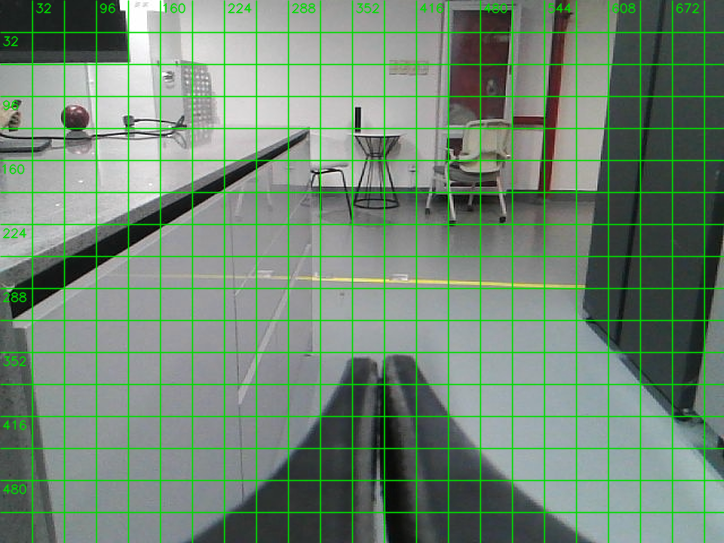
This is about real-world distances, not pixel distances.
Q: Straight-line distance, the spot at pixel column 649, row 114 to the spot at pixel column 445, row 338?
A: ~1.189 meters
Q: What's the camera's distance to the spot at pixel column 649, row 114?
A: ~2.072 meters
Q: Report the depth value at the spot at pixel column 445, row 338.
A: ~2.460 meters
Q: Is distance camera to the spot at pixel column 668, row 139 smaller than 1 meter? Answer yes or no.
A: no
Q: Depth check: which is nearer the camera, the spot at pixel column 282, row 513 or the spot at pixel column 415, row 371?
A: the spot at pixel column 282, row 513
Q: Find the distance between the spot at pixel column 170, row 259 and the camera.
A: ~0.694 meters
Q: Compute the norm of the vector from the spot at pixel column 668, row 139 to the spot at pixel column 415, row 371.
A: ~2.177 meters
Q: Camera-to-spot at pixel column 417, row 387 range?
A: ~0.100 meters
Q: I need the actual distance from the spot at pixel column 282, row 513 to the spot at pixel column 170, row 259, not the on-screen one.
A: ~0.665 meters
